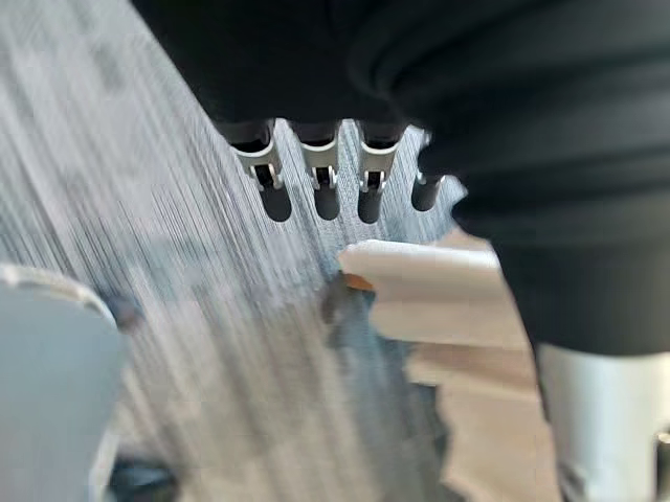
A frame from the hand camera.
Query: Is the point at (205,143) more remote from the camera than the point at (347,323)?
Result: no
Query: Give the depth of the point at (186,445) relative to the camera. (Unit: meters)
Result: about 0.557m
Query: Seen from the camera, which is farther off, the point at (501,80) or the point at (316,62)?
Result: the point at (316,62)
